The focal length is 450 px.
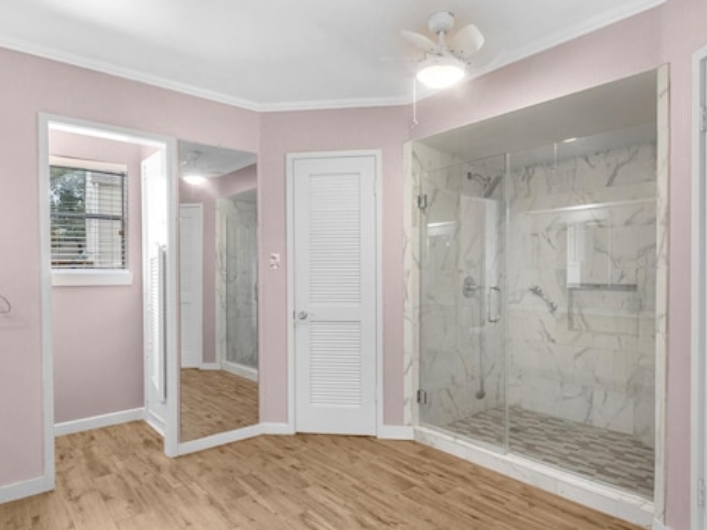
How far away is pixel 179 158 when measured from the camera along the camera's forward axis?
3.37 metres

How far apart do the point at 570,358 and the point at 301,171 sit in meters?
2.69

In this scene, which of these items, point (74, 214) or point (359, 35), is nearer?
point (359, 35)

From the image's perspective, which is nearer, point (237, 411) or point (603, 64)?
point (603, 64)

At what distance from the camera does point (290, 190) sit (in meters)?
3.60

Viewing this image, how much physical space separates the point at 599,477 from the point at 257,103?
351 cm

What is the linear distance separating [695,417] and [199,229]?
3.16 m

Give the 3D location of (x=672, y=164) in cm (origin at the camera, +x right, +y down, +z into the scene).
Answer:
(148, -47, 200)

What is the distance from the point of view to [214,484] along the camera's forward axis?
9.13 ft

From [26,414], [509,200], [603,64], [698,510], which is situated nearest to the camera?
[698,510]

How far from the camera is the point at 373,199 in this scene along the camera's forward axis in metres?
3.50

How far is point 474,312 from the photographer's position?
142 inches

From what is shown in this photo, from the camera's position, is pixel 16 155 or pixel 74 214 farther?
pixel 74 214

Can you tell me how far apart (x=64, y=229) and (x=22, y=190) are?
1102 millimetres

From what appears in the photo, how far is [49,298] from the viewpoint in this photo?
2801 millimetres

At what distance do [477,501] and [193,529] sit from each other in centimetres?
152

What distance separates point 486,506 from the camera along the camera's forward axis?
8.01 feet

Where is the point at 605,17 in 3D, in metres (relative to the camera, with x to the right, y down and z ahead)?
(1.30, -1.28, 2.26)

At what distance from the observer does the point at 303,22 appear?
244 cm

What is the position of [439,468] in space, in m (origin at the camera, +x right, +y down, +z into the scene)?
(0.58, 1.35, 2.94)

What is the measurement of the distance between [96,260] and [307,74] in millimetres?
2332

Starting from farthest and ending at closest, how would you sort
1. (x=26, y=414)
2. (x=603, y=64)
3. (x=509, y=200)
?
(x=509, y=200) → (x=26, y=414) → (x=603, y=64)

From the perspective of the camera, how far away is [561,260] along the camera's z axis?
3.58 meters
